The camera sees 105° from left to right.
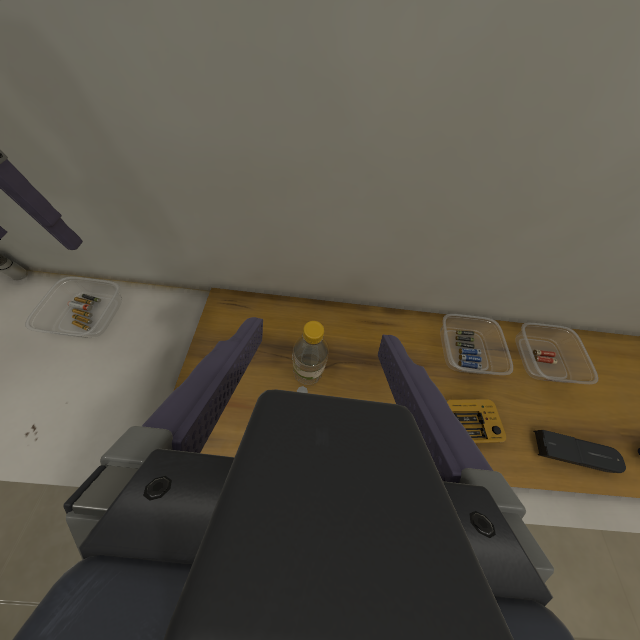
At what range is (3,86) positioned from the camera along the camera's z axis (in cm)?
29.7

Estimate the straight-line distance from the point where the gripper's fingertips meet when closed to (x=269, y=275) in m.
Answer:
0.44

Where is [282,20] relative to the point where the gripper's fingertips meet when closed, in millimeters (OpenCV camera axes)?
(-37, -300, 66)

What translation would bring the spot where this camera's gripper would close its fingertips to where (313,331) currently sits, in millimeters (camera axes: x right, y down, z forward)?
(-11, 5, 187)

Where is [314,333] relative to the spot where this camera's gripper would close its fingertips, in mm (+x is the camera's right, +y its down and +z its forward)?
(-9, 8, 186)

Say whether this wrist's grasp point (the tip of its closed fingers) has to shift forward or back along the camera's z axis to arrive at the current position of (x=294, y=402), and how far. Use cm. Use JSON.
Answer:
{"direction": "back", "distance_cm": 12.2}

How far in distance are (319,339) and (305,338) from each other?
0.069 ft

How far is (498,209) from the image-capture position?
0.39 metres

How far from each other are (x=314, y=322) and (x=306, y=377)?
0.481 ft

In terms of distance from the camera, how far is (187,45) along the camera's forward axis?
254 mm

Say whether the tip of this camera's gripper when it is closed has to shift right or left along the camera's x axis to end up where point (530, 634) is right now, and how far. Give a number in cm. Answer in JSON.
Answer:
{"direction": "right", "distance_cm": 3.0}

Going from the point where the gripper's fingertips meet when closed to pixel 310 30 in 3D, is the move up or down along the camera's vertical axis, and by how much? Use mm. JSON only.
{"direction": "up", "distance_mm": 295}

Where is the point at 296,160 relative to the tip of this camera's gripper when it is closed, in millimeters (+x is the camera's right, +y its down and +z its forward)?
(-34, -238, 177)

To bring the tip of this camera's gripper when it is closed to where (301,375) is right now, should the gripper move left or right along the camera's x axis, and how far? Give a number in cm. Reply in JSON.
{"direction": "left", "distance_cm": 3.6}

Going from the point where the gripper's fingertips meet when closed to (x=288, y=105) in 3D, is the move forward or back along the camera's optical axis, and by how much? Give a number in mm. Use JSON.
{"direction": "forward", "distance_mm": 123}

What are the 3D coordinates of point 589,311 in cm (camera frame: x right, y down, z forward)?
(66.1, -2.1, 59.8)

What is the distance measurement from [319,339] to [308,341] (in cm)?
1.8

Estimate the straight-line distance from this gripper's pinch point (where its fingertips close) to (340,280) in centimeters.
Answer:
41.6

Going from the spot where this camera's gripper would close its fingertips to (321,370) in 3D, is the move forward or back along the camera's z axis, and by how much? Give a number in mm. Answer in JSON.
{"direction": "forward", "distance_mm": 284}

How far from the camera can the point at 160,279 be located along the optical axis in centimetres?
62.1
